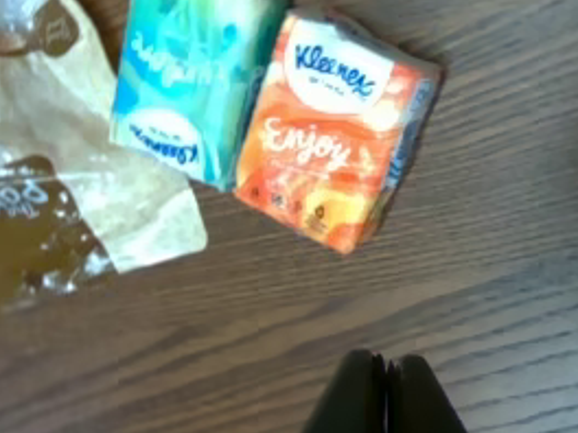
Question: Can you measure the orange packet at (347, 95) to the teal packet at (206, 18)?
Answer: 58 mm

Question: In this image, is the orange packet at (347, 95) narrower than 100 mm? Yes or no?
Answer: Yes

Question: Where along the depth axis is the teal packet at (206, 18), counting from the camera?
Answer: 247 mm

